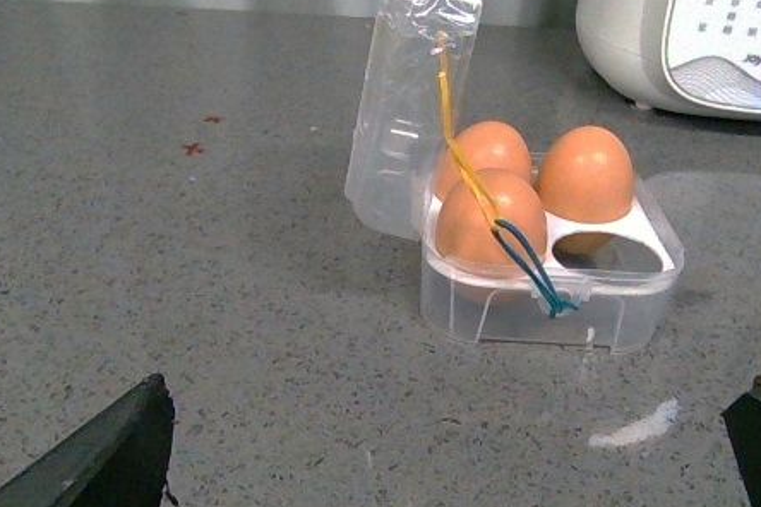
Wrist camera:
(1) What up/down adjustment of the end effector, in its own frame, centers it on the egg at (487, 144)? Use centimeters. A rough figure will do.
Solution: down: 3
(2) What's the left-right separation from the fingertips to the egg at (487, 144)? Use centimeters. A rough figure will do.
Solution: right: 3
